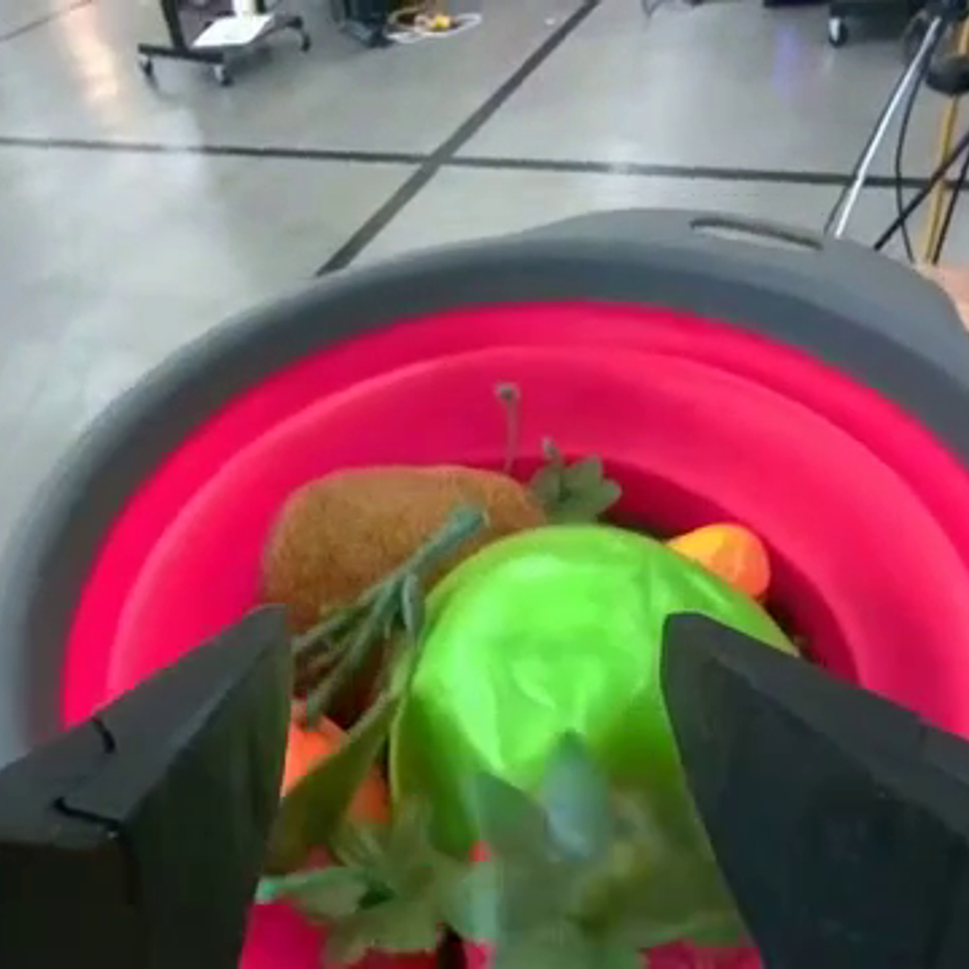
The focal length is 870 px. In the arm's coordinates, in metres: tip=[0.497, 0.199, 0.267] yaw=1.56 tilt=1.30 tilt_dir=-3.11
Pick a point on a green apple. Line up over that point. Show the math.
Green apple: pixel (580, 671)
Going straight down, the gripper lands at: (499, 781)
Error right in the image ≈ 0.014 m
Error up in the image ≈ 0.015 m
Image right, in the arm's axes = (cos(yaw), sin(yaw)) = (cos(1.56), sin(1.56)) = (0.011, 1.000)
Image up, in the arm's axes = (-sin(yaw), cos(yaw)) = (-1.000, 0.011)
Move = error right × image right + error up × image up = 0.014 × (0.011, 1.000) + 0.015 × (-1.000, 0.011) = (-0.015, 0.014) m
Target = tip + move = (0.497, 0.199) + (-0.015, 0.014) = (0.482, 0.213) m
Distance to move = √((-0.015)² + 0.014²) = 0.021 m
Lined up before the move (within 0.02 m)? 0.021 ≥ 0.02, so no
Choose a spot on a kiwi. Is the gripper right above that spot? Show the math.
Kiwi: pixel (380, 539)
Going straight down, the gripper lands at: (499, 781)
Error right in the image ≈ -0.021 m
Error up in the image ≈ 0.072 m
Image right, in the arm's axes = (cos(yaw), sin(yaw)) = (cos(1.56), sin(1.56)) = (0.011, 1.000)
Image up, in the arm's axes = (-sin(yaw), cos(yaw)) = (-1.000, 0.011)
Move = error right × image right + error up × image up = -0.021 × (0.011, 1.000) + 0.072 × (-1.000, 0.011) = (-0.072, -0.020) m
Target = tip + move = (0.497, 0.199) + (-0.072, -0.020) = (0.425, 0.179) m
Distance to move = √((-0.072)² + (-0.020)²) = 0.075 m
Lined up (within 0.02 m)? 0.075 ≥ 0.02, so no
